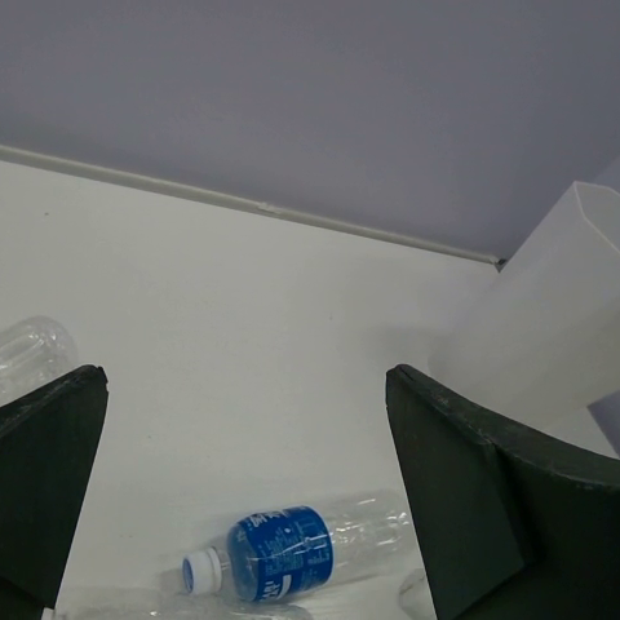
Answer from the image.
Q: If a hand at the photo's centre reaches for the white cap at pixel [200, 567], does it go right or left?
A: Left
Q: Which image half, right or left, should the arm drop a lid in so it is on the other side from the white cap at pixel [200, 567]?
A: Right
